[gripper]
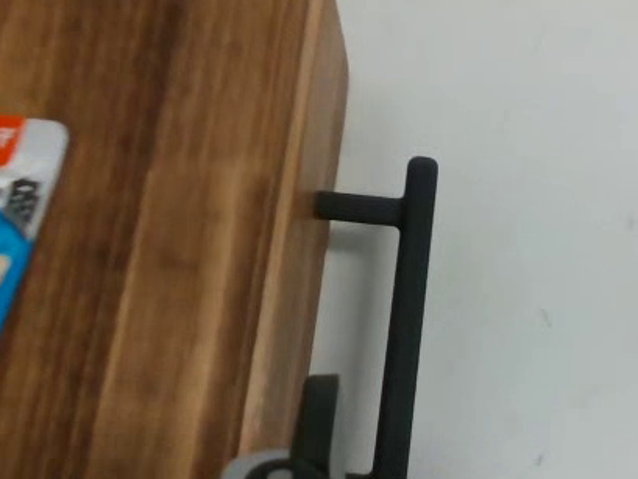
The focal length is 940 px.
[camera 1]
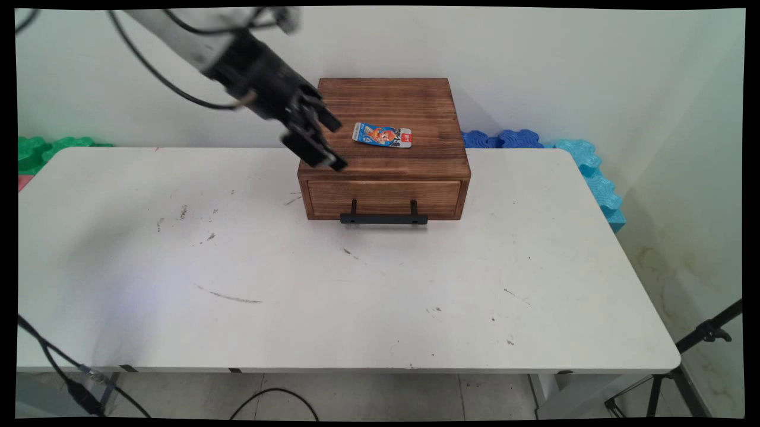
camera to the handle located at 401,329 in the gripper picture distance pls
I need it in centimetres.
41.3 cm
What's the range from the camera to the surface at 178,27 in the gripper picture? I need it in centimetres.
40.4 cm
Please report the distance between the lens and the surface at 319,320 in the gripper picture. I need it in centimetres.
48.5 cm
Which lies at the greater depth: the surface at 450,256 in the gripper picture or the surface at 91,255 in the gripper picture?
the surface at 450,256 in the gripper picture
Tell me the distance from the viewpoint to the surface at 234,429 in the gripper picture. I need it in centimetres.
33.7 cm
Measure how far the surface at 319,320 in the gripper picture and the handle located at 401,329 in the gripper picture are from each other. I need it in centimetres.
8.0 cm
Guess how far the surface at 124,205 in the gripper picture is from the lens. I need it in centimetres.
37.4 cm
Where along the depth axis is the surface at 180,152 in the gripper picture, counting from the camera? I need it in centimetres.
38.2 cm
